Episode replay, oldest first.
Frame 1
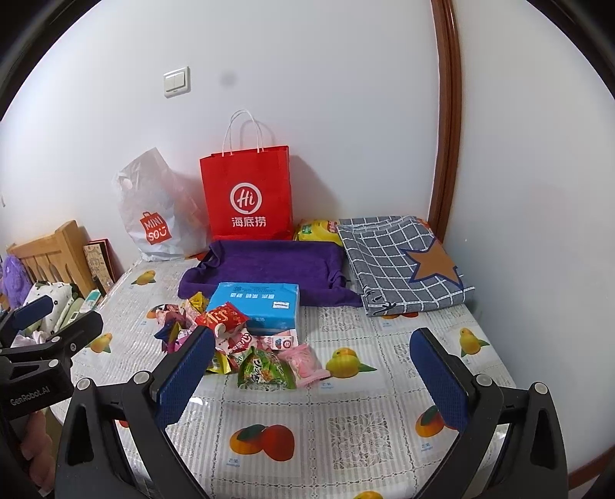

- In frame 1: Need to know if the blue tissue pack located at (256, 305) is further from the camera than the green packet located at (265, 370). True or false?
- True
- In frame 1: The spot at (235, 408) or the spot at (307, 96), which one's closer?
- The spot at (235, 408)
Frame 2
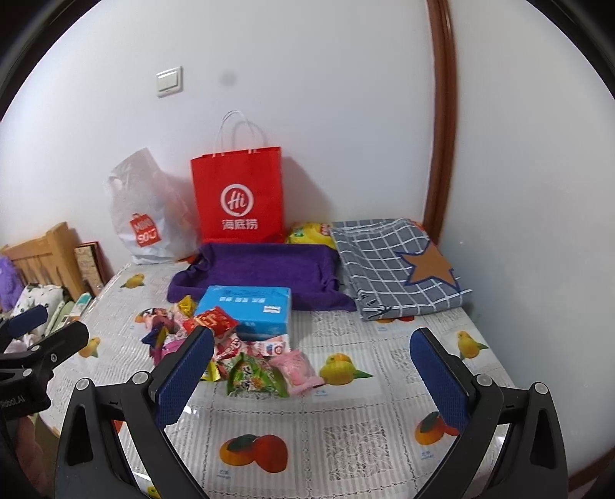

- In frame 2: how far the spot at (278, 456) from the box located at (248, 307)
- 226 millimeters
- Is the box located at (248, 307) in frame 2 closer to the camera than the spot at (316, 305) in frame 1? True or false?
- True
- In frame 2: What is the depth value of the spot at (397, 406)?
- 261 millimeters
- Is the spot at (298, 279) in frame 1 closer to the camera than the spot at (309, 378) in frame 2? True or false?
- False
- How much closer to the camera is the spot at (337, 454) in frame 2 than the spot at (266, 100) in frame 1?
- 321 millimeters
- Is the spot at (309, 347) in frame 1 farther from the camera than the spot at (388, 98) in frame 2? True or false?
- False
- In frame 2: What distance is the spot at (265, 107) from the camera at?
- 532 millimeters
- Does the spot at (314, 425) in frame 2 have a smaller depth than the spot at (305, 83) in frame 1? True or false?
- True
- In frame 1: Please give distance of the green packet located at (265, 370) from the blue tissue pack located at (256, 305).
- 118 millimeters
